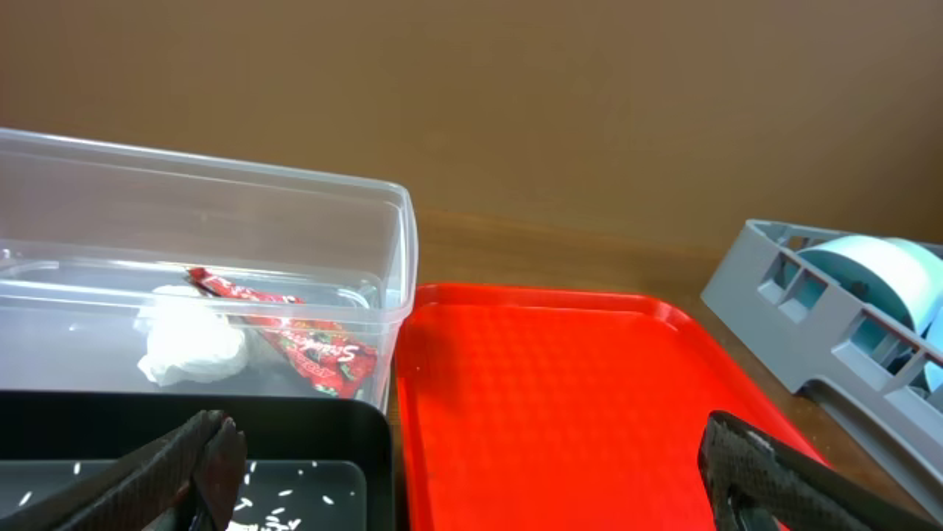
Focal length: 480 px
<question>Robot, how far forward along the approach axis is the black tray seen at column 321, row 437 from your fingertips?</question>
<answer>Approximately 13.0 centimetres.</answer>
<question>Robot, how far forward along the approach axis is the red tray seen at column 562, row 384 from your fingertips?</question>
<answer>Approximately 22.6 centimetres.</answer>
<question>You're trying to reach the black tray seen at column 321, row 437. Move left or right?</question>
<answer>Pretty sure it's left.</answer>
